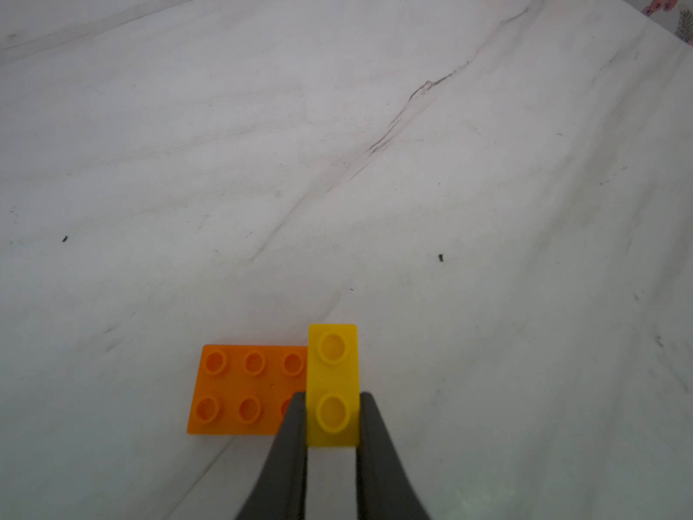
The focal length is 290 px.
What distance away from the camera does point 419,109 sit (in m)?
0.221

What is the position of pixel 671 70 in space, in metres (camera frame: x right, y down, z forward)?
(0.302, -0.164, 0.281)

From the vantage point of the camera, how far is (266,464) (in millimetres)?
63

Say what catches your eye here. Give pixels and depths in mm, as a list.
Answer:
- small yellow brick (332, 360): 85 mm
- orange brick (247, 389): 117 mm
- desk (374, 157): 194 mm

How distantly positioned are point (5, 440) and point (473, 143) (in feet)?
0.932

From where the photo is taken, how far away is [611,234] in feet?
0.613

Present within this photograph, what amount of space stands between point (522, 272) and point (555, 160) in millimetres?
97

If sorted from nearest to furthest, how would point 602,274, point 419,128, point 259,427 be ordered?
1. point 259,427
2. point 602,274
3. point 419,128

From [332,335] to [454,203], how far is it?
0.131m

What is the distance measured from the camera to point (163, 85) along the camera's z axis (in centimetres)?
20.6

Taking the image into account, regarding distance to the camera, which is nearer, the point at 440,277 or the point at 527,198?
the point at 440,277

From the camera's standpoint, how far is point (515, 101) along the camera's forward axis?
0.777 feet

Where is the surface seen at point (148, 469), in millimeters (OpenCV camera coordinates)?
(-77, 76, 112)

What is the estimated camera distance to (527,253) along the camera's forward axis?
0.174 m

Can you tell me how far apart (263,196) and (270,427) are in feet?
0.373

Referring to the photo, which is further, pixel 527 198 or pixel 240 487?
pixel 527 198

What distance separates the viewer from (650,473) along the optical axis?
133 mm

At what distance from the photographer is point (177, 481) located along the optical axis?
0.111m
